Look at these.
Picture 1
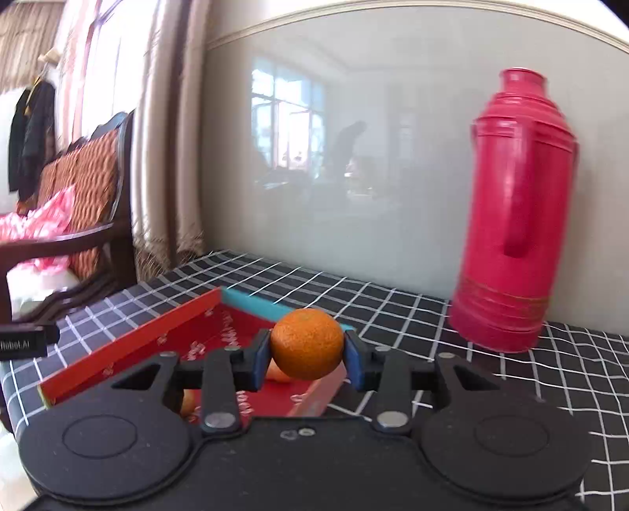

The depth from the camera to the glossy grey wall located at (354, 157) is 0.483 m.
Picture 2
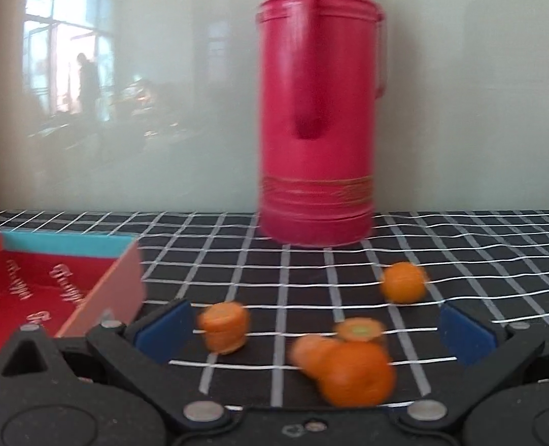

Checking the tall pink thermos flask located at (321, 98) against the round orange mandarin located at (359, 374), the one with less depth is the round orange mandarin.
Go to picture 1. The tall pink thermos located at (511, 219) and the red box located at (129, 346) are 0.392 m apart.
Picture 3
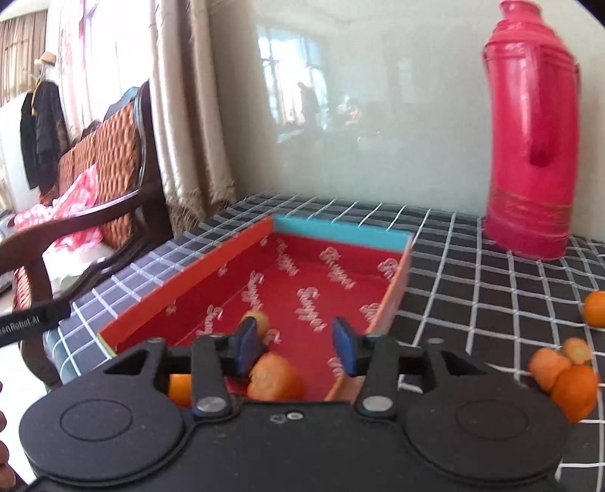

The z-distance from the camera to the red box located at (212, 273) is 0.262 m.
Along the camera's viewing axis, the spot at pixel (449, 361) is 0.075 m out.
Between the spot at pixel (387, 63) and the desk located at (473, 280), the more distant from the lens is the spot at pixel (387, 63).
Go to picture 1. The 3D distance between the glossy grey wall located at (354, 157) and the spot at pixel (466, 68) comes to 0.261 m.
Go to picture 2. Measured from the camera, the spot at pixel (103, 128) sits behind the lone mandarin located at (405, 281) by 0.248 m.
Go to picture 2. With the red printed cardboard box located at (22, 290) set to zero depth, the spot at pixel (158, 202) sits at 0.263 m.
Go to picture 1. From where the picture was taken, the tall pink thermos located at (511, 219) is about 0.246 m away.
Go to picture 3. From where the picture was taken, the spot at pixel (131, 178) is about 0.688 m away.
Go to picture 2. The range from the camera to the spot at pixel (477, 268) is 0.357 m.
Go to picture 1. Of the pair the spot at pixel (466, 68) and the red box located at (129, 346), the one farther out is the spot at pixel (466, 68).
